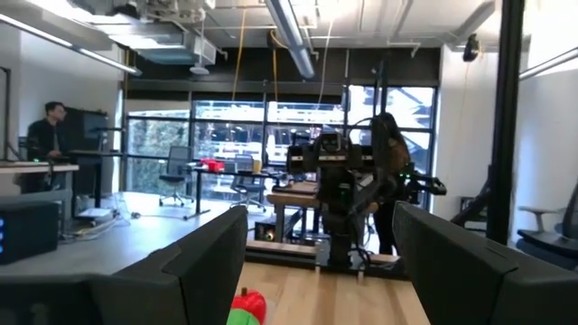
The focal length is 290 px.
> From the camera's viewpoint, is pixel (402, 78) closer in than pixel (198, 22)? (yes/no)
No
> closer to camera: pixel (26, 189) or pixel (470, 191)?
Pixel (26, 189)
> what's the real distance pixel (188, 179) to pixel (198, 22)
2.40 meters
> how far away is pixel (470, 191) from pixel (26, 189)
5.95 meters
